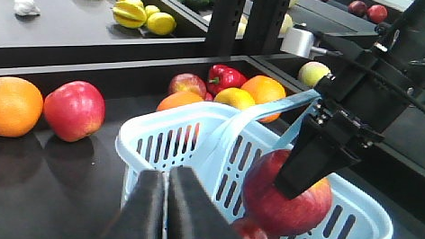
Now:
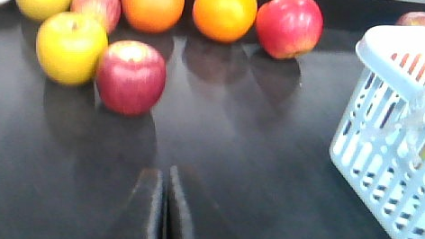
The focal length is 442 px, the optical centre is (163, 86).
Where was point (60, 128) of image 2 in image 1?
out of view
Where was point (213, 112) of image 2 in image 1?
[7, 221]
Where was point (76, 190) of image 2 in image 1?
out of view
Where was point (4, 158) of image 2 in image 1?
out of view
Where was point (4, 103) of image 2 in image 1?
out of view
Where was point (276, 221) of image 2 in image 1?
out of view
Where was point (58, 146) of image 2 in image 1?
out of view
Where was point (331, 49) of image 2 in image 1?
[121, 119]
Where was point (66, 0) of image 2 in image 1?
out of view
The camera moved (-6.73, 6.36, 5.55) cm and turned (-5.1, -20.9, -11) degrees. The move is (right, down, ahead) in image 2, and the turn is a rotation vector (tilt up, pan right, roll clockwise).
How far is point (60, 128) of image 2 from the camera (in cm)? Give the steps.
In image 1: out of view, so can't triangulate
Depth ≈ 47.6 cm
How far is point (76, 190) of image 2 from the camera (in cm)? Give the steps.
In image 1: out of view, so can't triangulate
Depth ≈ 41.2 cm
